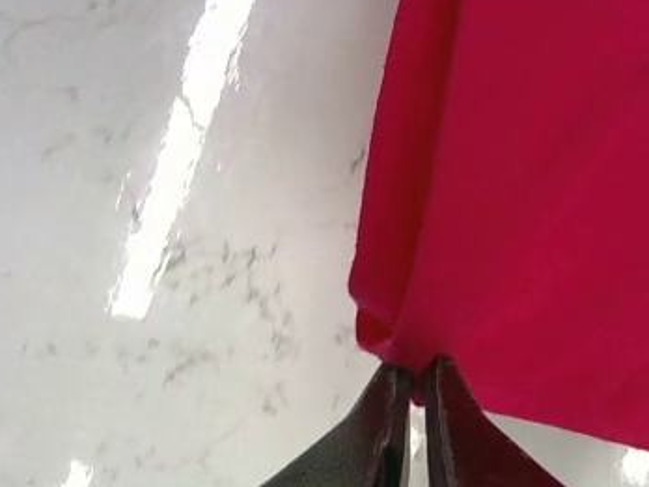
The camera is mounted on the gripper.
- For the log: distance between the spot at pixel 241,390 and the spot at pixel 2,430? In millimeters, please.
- 74 mm
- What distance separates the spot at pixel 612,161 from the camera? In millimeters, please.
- I'd estimate 203 mm.
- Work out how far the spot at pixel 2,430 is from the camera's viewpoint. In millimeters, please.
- 237 mm.
